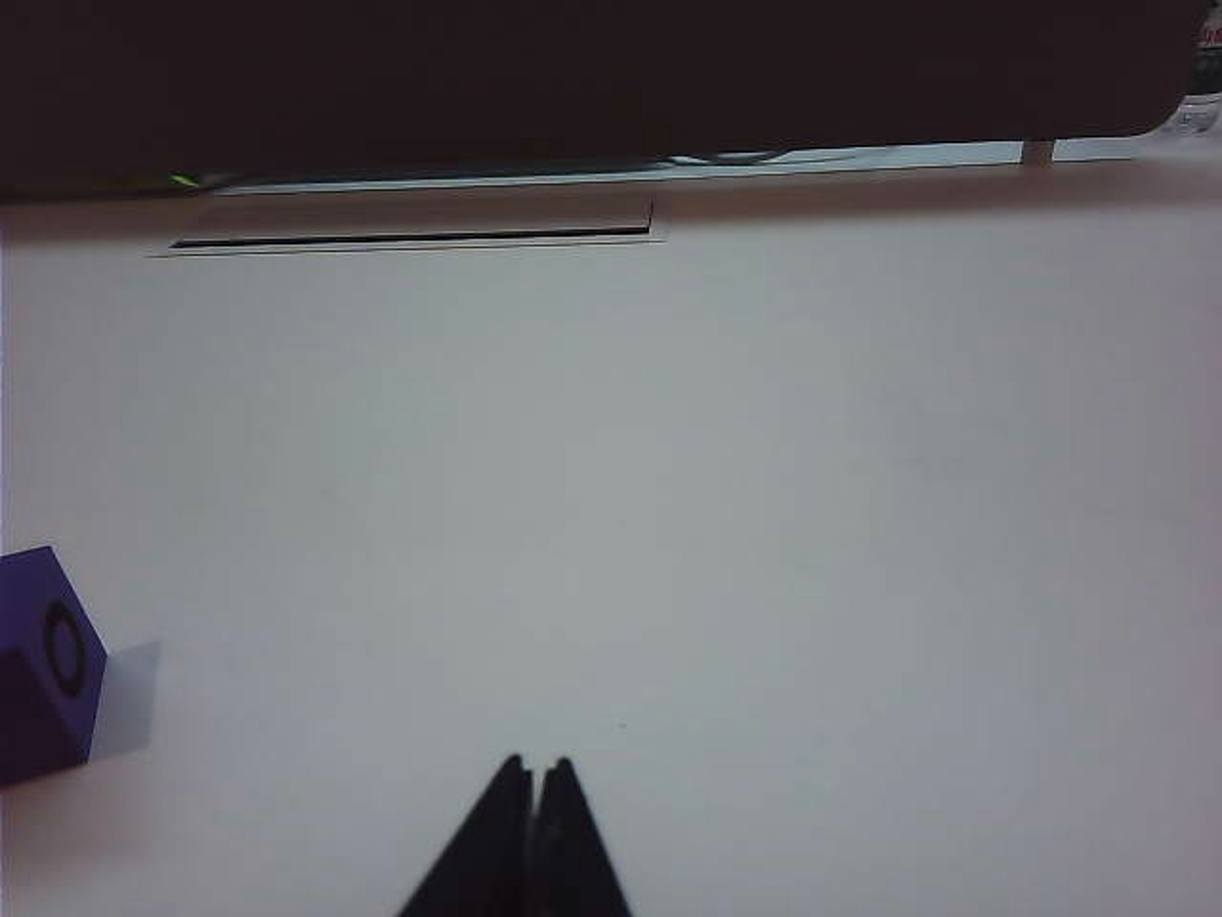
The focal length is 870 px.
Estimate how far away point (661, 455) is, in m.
0.398
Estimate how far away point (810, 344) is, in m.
0.482
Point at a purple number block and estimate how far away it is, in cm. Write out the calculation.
Pixel: (42, 665)
Opposite edges: (53, 549), (53, 772)
Size in the image = 772 - 549 = 223 px
Actual size ~ 7.0 cm
Distance from the camera = focal length * actual size / size in the image = 870 * 7.0 / 223 = 27.3 cm
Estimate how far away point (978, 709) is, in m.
0.270
